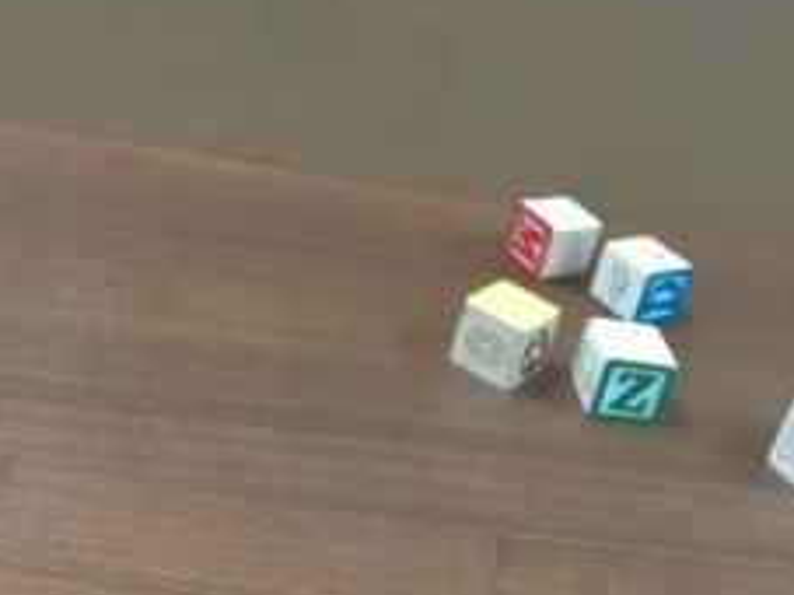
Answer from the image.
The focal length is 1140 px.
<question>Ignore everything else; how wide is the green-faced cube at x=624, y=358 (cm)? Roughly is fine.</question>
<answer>4</answer>
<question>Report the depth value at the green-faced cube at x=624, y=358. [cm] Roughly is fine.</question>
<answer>45</answer>
